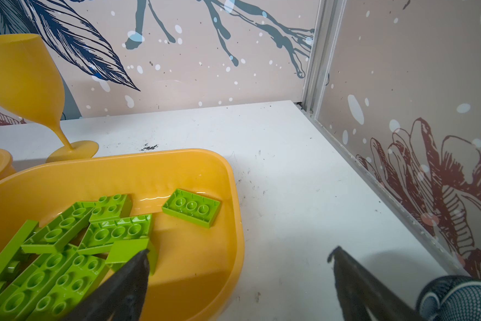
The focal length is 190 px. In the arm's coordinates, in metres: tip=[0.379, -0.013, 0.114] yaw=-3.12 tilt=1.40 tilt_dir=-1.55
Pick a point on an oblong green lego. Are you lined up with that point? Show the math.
Oblong green lego: pixel (35, 278)
Spot straight below the gripper: (240, 289)
Gap right in the picture ≈ -0.184 m
Gap up in the picture ≈ 0.028 m
Picture right, in the arm's axes = (cos(yaw), sin(yaw)) = (cos(-3.12), sin(-3.12)) = (-1.000, -0.022)
Picture up, in the arm's axes = (-sin(yaw), cos(yaw)) = (0.022, -1.000)
Move = gap right × picture right + gap up × picture up = -0.184 × (-1.000, -0.022) + 0.028 × (0.022, -1.000) = (0.185, -0.024) m
New position = tip + move = (0.379, -0.013) + (0.185, -0.024) = (0.564, -0.037) m
Length of the move = √(0.185² + (-0.024)²) = 0.187 m
Lined up (within 0.02 m)? 0.187 ≥ 0.02, so no
